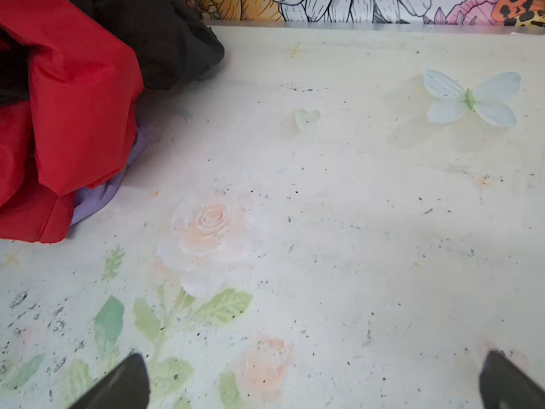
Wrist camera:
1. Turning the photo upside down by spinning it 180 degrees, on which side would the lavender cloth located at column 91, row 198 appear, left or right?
Right
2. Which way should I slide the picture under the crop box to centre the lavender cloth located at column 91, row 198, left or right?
Right
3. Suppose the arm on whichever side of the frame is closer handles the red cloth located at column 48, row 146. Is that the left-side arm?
Yes
